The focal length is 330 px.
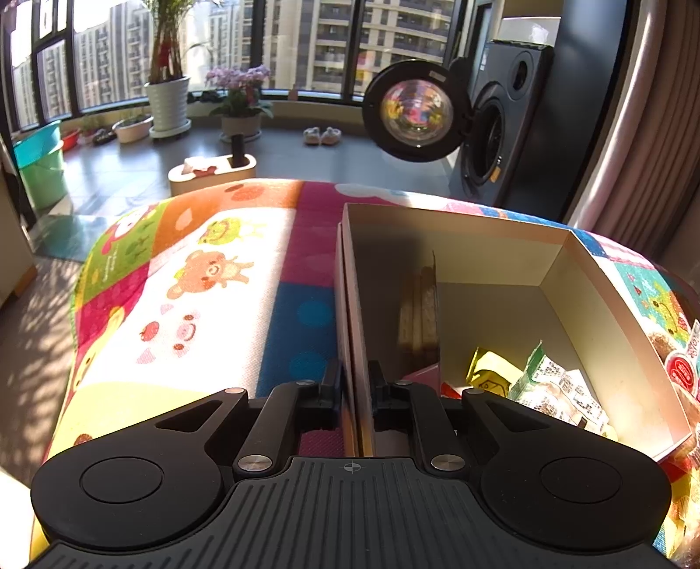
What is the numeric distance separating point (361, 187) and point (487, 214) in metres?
0.147

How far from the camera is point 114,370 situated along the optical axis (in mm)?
176

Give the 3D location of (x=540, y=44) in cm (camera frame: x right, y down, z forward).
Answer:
(57.7, -73.8, 64.6)

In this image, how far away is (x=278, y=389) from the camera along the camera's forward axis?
94 mm

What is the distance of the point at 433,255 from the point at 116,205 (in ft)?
5.348

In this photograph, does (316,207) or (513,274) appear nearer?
(513,274)

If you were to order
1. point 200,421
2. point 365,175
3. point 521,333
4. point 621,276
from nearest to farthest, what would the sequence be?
point 200,421
point 521,333
point 621,276
point 365,175

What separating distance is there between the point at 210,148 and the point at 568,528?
83.35 inches

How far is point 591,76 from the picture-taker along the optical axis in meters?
0.471

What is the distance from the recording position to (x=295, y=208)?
1.016 feet

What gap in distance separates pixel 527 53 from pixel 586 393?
106.7 cm

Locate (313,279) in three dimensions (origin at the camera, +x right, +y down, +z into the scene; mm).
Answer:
(-27, -7, 244)

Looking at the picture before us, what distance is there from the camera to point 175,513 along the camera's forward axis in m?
0.041

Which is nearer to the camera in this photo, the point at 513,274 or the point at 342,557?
the point at 342,557

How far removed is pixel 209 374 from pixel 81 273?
0.461 meters

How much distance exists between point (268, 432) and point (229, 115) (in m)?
2.131

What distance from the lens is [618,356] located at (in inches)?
6.86

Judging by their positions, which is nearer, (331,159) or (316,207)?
(316,207)

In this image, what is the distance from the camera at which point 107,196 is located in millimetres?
1320

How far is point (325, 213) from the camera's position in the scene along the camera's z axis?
12.16 inches

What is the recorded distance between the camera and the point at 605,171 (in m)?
0.460

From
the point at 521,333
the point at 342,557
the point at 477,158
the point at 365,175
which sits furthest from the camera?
the point at 365,175

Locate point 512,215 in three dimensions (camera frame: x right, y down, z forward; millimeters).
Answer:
(198, -90, 357)
